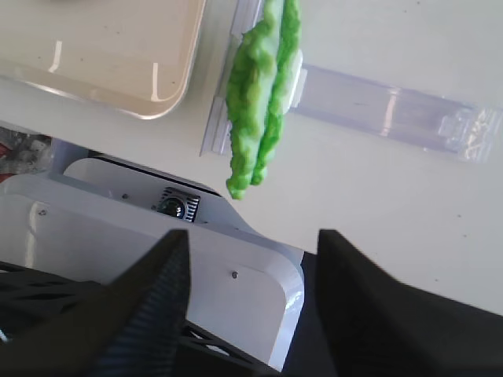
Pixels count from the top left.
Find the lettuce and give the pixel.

259,93

